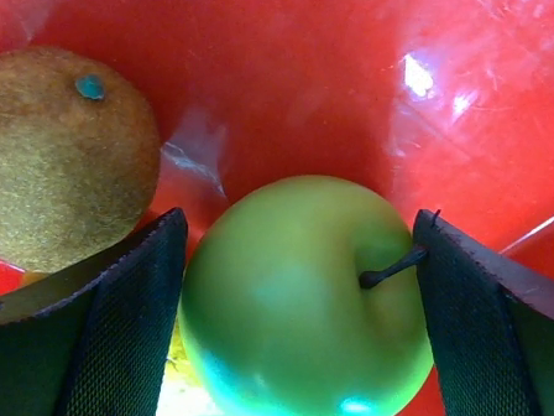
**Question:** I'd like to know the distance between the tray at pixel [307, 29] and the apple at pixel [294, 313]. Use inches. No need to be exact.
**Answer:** Around 3 inches.

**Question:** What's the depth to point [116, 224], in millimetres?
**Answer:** The depth is 140 millimetres.

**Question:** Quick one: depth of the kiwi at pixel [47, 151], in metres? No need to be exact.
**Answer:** The camera is 0.12 metres from the kiwi at pixel [47, 151].

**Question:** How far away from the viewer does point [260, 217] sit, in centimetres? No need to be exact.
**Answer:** 14 centimetres.

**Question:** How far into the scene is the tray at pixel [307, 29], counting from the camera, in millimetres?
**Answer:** Its depth is about 137 millimetres.

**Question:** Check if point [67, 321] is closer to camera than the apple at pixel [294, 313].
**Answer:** Yes.

